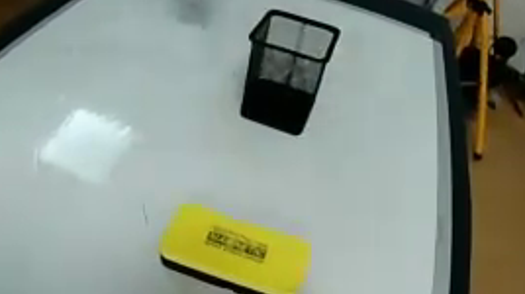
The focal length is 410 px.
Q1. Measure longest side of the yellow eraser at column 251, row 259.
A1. 11.0 cm

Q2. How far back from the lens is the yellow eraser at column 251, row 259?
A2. 29.9 cm

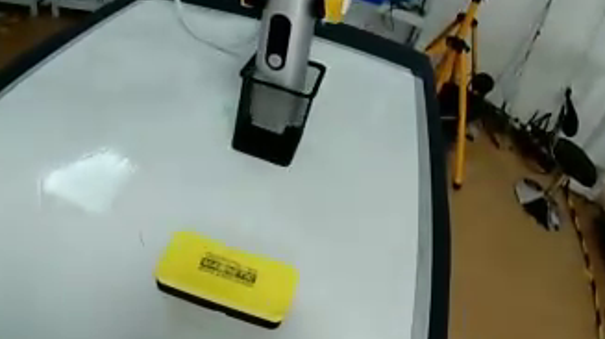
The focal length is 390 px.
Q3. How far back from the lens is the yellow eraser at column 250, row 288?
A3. 29.8 cm

